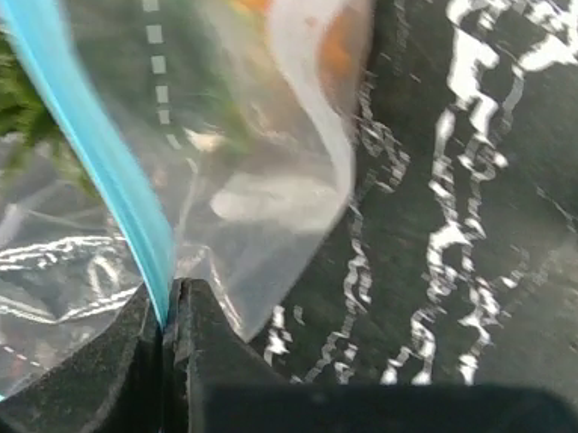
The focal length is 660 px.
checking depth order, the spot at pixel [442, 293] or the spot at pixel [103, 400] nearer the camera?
the spot at pixel [103, 400]
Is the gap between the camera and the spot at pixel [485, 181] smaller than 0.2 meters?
no
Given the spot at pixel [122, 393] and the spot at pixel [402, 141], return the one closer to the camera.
the spot at pixel [122, 393]
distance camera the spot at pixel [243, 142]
roughly 0.221 meters
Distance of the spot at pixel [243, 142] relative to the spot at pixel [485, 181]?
roughly 0.119 meters
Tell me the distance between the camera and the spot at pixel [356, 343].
roughly 0.329 meters
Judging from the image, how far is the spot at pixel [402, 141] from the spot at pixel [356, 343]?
roughly 0.101 meters
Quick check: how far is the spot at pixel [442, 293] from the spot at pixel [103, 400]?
roughly 0.245 meters
